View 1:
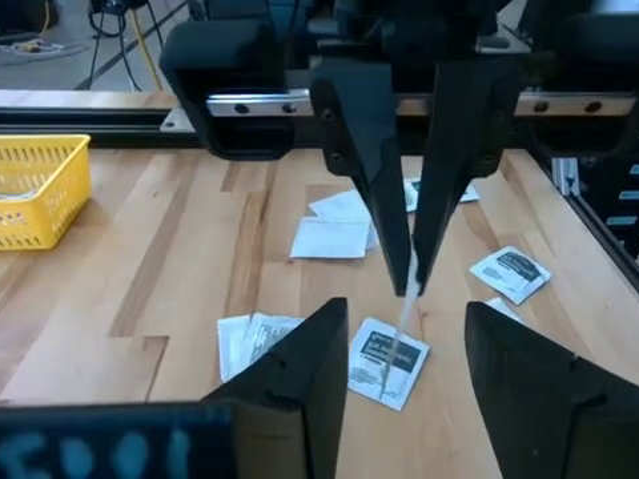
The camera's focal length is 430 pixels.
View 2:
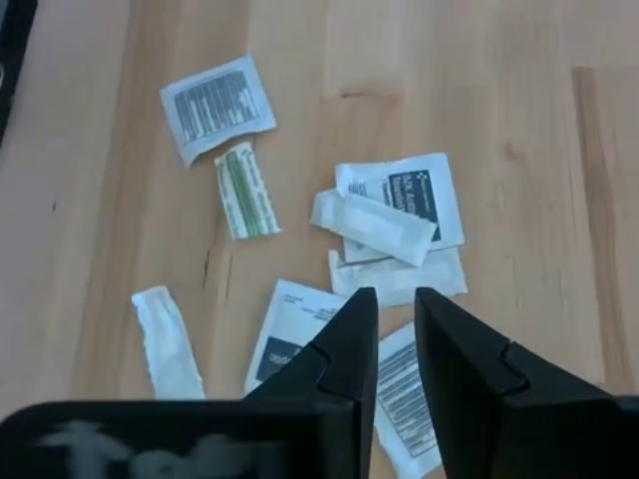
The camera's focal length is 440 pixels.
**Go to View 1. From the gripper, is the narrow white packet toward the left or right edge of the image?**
right

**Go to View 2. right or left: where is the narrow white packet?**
left

